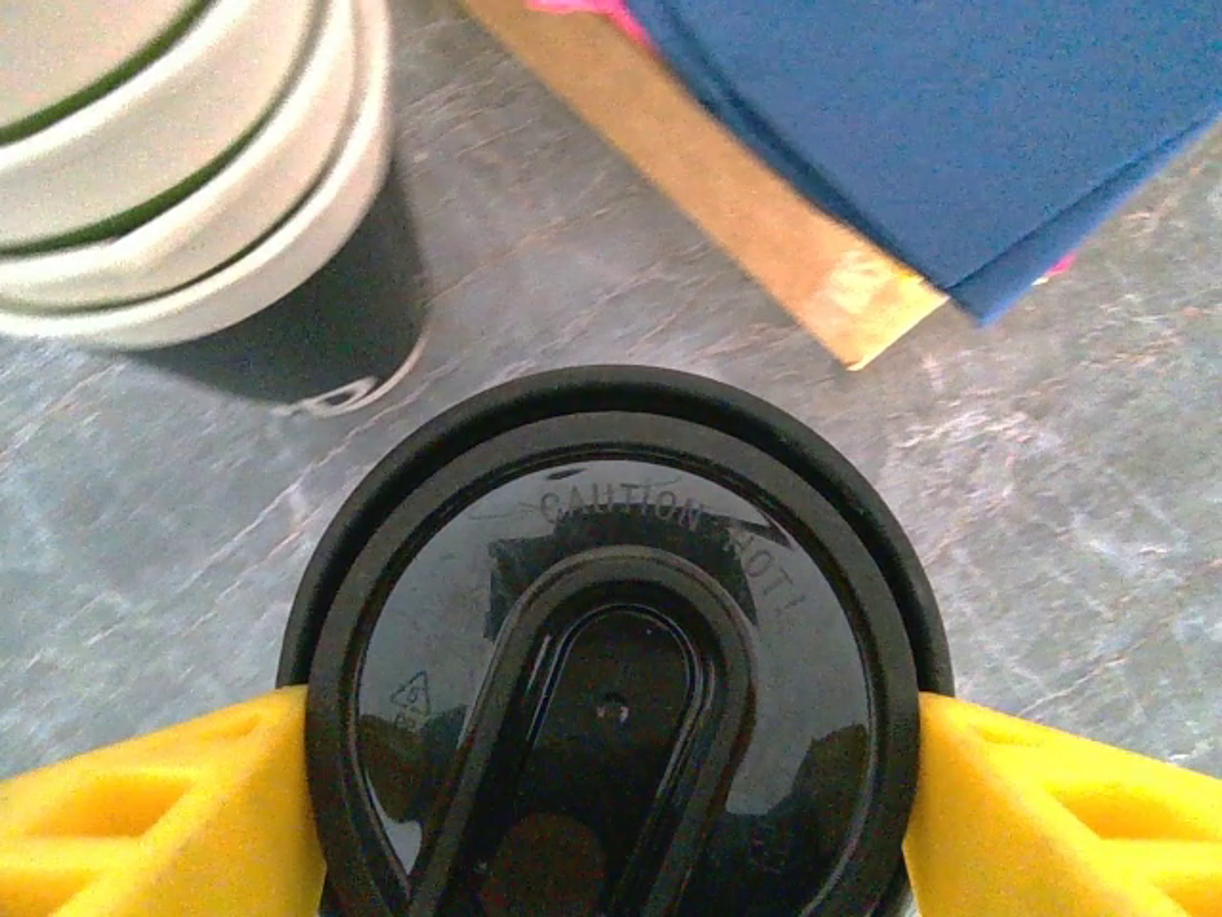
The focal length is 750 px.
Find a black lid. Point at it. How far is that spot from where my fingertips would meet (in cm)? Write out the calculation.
Where the fingertips would meet: pixel (621, 733), depth ≈ 9.3 cm
Black lid: pixel (617, 640), depth ≈ 8.6 cm
Forward = object depth - fingertip depth = 8.6 - 9.3 = -0.7 cm
Right of the fingertips ≈ -0.1 cm
Down from the fingertips ≈ -1.4 cm
Distance = sqrt(forward^2 + right^2 + down^2) = sqrt((-0.7)^2 + (-0.1)^2 + (-1.4)^2) = 1.6 cm
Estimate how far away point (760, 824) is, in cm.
8.3
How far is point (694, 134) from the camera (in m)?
0.188
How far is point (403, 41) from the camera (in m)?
0.236
